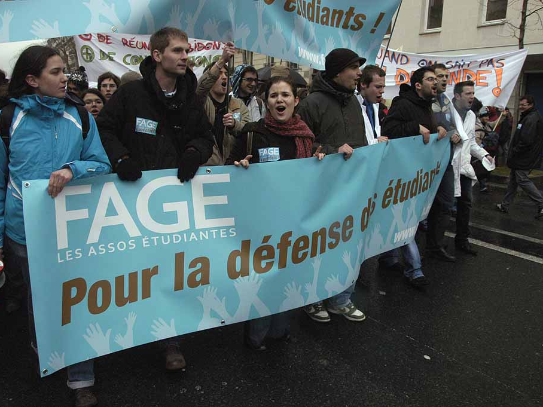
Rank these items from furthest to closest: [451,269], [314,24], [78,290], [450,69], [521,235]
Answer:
[450,69] > [521,235] > [451,269] > [314,24] > [78,290]

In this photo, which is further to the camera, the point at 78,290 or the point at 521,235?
the point at 521,235

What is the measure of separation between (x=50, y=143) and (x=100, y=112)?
473mm

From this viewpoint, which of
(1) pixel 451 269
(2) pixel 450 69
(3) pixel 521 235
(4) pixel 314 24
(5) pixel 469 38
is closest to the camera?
(4) pixel 314 24

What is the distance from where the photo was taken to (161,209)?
2613 mm

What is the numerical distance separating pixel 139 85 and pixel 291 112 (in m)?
0.97

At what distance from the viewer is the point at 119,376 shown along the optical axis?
2.90 m

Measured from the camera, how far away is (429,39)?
18441 millimetres

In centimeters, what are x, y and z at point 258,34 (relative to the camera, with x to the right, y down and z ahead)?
(-9, -116, 335)

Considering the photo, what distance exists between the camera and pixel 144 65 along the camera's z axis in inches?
114

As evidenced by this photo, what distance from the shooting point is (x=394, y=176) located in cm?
381

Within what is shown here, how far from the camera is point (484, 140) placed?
37.7 feet

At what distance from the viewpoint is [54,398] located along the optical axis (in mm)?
2675

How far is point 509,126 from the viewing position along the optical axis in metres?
12.3

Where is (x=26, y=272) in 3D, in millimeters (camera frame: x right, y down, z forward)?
(-1312, 367, 2577)

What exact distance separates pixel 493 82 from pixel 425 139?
5101 millimetres

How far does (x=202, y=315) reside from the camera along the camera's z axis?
110 inches

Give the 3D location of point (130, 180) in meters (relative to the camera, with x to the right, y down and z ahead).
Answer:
(-0.74, -0.12, 2.52)

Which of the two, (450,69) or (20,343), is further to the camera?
(450,69)

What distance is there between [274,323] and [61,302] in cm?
145

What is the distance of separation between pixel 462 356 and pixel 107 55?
21.5 ft

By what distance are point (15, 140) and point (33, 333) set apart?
1.09m

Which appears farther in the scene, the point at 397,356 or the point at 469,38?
the point at 469,38
